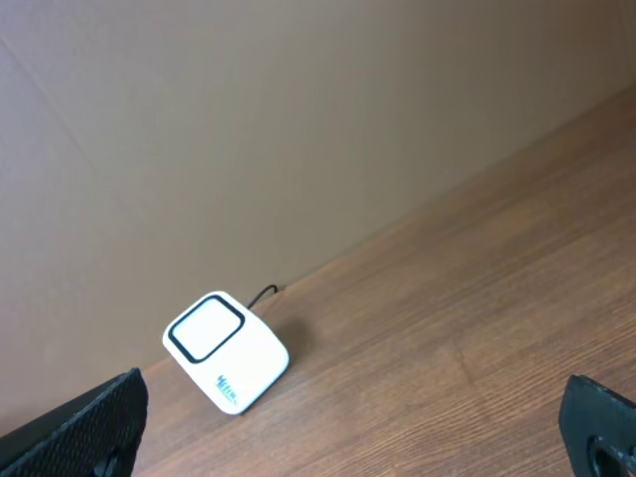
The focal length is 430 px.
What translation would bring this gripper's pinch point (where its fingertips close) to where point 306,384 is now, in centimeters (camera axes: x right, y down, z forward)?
(-1.8, 11.0, 33.3)

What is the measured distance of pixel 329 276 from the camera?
0.603 metres

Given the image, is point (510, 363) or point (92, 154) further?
point (92, 154)

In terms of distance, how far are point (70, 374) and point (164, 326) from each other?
0.169 meters

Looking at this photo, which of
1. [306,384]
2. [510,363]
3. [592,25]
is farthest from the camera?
[592,25]

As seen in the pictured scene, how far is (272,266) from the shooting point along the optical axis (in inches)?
25.58

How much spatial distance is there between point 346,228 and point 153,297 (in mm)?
303

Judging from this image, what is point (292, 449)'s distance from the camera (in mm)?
366

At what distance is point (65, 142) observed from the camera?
1.851ft

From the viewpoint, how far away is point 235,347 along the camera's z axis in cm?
45.1

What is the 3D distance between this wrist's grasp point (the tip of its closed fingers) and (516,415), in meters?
0.231

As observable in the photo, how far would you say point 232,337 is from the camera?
459 millimetres

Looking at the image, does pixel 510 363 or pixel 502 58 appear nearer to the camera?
pixel 510 363

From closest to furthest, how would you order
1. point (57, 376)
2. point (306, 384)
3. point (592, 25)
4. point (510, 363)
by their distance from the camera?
point (510, 363)
point (306, 384)
point (592, 25)
point (57, 376)

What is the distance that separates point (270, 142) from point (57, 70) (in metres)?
0.261

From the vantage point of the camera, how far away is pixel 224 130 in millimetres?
571

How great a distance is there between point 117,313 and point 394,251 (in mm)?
420

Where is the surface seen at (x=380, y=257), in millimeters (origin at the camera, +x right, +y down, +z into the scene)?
(84, 25, 565)

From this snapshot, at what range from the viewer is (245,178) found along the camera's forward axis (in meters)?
0.596

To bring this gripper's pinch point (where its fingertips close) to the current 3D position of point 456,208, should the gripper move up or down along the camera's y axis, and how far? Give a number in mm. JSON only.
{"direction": "up", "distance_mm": 74}

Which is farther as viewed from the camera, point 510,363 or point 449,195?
point 449,195

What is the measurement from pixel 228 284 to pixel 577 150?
511 millimetres

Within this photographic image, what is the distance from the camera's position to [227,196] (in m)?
0.604

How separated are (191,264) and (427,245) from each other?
0.339m

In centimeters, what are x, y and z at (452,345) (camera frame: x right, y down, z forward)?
(11.5, 9.1, 35.8)

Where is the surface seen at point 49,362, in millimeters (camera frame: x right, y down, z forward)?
(-406, 189, 685)

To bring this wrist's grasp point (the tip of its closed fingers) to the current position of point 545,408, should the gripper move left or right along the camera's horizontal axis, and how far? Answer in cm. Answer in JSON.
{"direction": "right", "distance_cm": 13.9}
